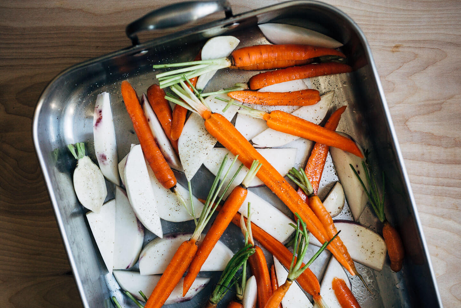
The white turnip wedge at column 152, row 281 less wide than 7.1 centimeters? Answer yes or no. Yes.
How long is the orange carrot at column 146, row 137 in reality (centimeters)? Around 11.8 centimeters.
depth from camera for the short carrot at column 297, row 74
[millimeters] Around 343 millimeters.
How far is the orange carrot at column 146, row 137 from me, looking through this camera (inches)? Around 13.2 inches.
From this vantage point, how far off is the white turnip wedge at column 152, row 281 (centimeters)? Around 34.2 centimeters.
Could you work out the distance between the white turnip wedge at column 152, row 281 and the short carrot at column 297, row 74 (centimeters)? Around 26.0 centimeters.
